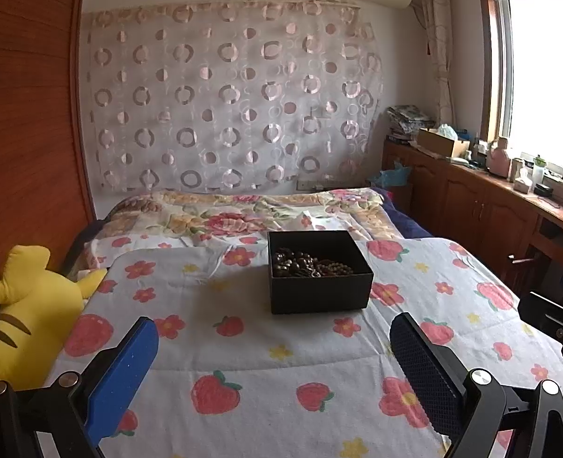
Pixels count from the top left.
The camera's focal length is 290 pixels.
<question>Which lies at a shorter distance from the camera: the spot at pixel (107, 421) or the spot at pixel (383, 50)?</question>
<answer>The spot at pixel (107, 421)</answer>
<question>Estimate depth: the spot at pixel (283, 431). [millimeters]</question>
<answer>207 millimeters</answer>
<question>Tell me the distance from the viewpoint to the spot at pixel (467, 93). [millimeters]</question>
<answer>1671 millimeters</answer>
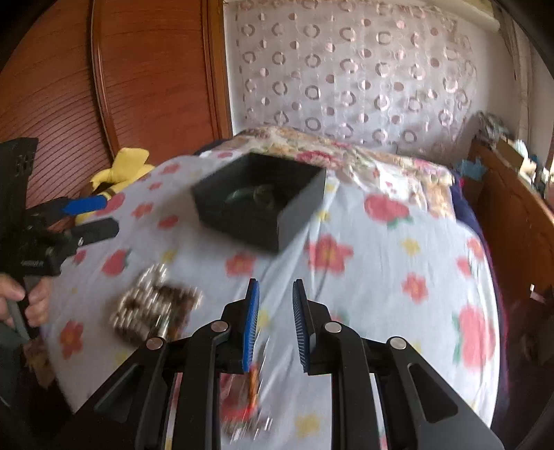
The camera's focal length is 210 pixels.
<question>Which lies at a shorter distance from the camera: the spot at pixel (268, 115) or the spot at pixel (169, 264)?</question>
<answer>The spot at pixel (169, 264)</answer>
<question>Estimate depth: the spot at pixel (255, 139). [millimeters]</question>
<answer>1169 millimeters</answer>
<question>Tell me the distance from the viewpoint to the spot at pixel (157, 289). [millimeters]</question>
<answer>180 millimeters</answer>
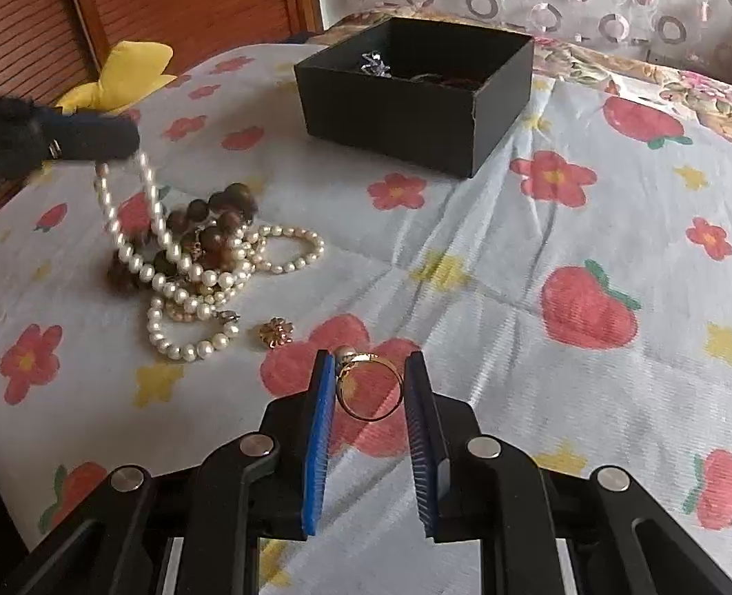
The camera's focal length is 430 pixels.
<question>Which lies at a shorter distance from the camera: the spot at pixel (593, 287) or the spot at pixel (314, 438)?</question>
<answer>The spot at pixel (314, 438)</answer>
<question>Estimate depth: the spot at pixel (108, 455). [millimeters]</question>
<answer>150 millimeters</answer>
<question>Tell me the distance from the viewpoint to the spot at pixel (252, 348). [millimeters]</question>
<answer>180 millimeters</answer>
